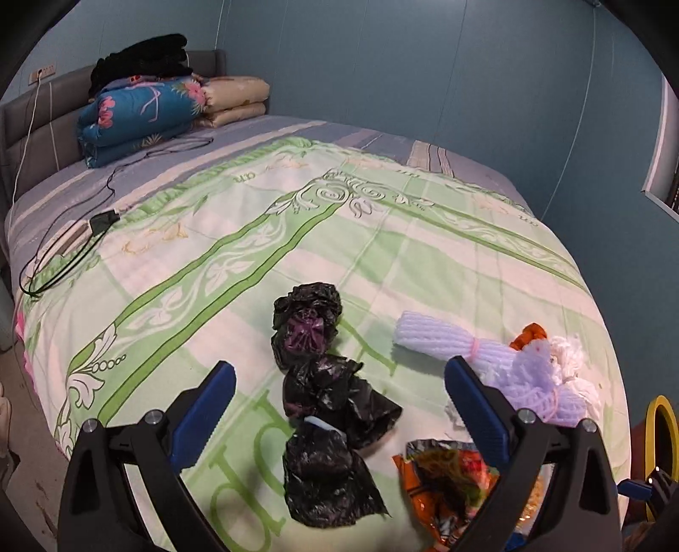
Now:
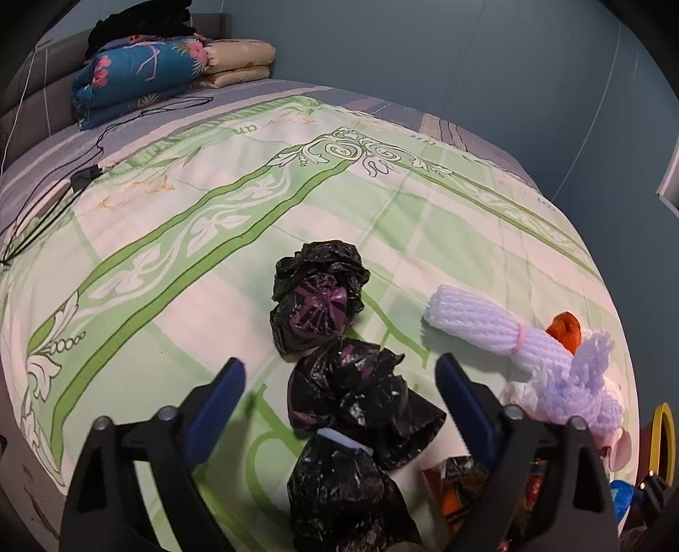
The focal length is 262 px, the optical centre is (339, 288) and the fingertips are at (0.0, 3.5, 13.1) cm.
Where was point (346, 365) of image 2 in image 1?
[321, 371]
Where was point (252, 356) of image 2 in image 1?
[258, 369]
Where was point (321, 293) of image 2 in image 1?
[305, 322]
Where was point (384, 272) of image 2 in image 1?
[362, 303]
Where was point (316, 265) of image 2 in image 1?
[302, 303]
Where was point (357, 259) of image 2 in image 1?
[335, 296]
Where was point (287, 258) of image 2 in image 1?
[282, 298]
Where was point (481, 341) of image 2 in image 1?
[436, 353]
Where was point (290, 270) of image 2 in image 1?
[283, 307]
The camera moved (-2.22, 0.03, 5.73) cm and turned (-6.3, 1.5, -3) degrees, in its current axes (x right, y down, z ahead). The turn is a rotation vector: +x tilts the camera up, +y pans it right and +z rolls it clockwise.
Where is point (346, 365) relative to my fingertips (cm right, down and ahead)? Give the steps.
Same point in image 1: (321, 371)
Lens distortion: small
Without the rotation = (321, 371) rotated by (6.3, -1.5, 3) degrees = (311, 339)
Shift in x = 311 − 346 = -35 px
Pixels from centre = 311 − 339 = -28 px
Depth = (focal length × move right − pixels from centre × move ahead) / shift = (262 × (-2.22) − (-28) × 5.73) / (-35) = (-581.64 − (-160.44)) / (-35) = -421.2 / (-35) = 12.0 cm
Right of the camera = (x − centre x) × depth / focal length = (346 − 339) × 12.0 / 262 = 0.3 cm
Down from the camera = (y − centre y) × depth / focal length = (365 − 288) × 12.0 / 262 = 3.5 cm
Offset = (right, down, depth) − fingertips = (0.3, 3.5, 12.0) − (0.0, 3.5, 13.1) = (0.3, 0.0, -1.1) cm
Between the fingers? yes
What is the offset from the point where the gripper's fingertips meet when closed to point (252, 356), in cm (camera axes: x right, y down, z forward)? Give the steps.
Same point in image 1: (258, 369)
Lens distortion: too large to triangulate
Depth by eye ≈ 15.2 cm
Right of the camera ≈ -5.4 cm
Down from the camera ≈ 4.2 cm
Offset = (right, down, depth) − fingertips = (-5.4, 4.2, 15.2) − (0.0, 3.5, 13.1) = (-5.4, 0.7, 2.1) cm
Between the fingers? no
